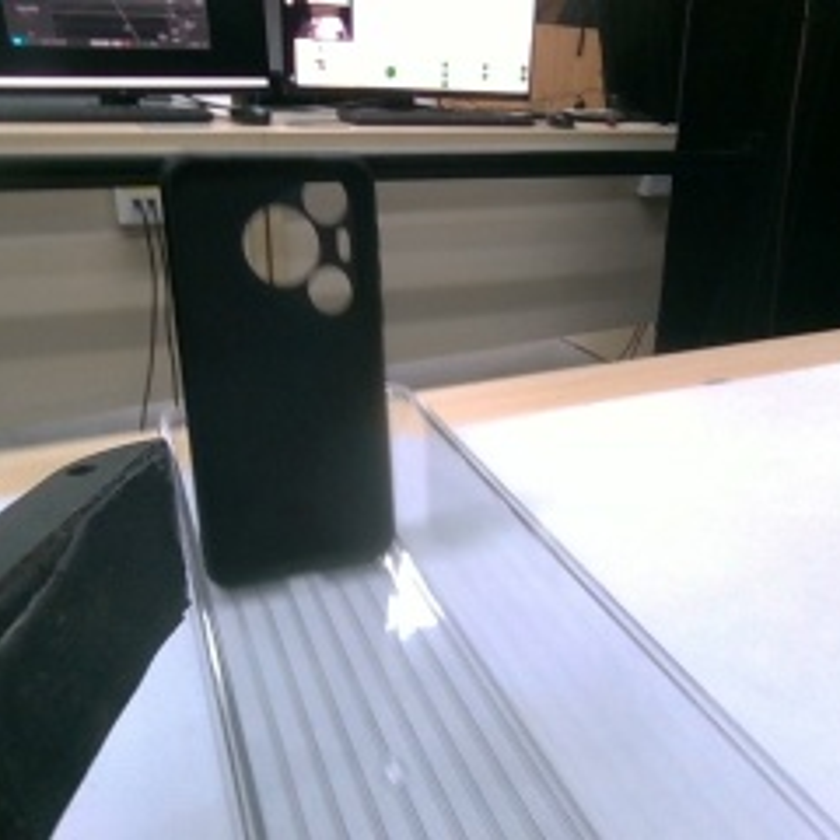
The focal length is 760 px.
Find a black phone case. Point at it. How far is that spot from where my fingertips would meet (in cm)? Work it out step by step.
Where the fingertips would meet: at (525, 469), depth ≈ 11.4 cm
Black phone case: at (281, 369), depth ≈ 29.2 cm
Ahead = object depth − fingertip depth = 29.2 − 11.4 = 17.8 cm
Right of the fingertips ≈ -7.8 cm
Down from the fingertips ≈ -2.7 cm
Total distance = √(ahead² + right² + down²) = √(17.8² + (-7.8)² + (-2.7)²) = 19.6 cm
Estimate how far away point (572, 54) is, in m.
2.06
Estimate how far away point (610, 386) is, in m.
0.57
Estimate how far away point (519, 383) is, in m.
0.57
